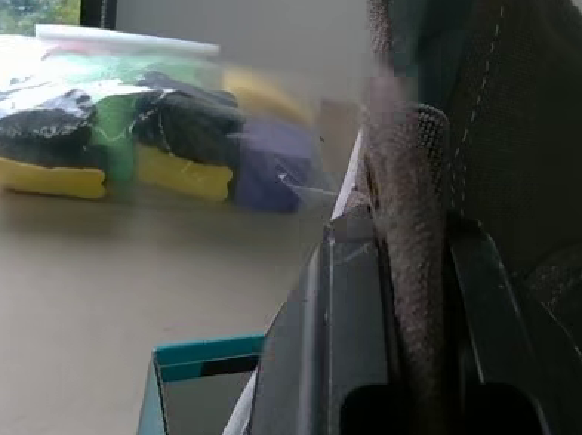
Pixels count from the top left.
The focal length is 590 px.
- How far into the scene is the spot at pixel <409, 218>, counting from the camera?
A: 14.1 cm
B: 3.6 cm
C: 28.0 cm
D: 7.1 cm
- D
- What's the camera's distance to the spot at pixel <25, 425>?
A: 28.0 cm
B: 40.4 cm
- A
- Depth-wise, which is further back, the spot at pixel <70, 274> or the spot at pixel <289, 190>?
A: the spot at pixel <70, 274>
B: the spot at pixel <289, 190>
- B
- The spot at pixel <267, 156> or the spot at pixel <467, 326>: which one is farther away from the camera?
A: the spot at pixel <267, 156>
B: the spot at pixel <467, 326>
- A
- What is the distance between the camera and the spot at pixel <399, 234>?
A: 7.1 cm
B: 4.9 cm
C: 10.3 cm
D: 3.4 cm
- A
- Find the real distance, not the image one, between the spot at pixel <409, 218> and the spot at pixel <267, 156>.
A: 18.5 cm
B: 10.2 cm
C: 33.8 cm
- C
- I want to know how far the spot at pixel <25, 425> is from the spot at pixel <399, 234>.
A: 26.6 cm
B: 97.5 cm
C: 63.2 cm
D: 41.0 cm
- A
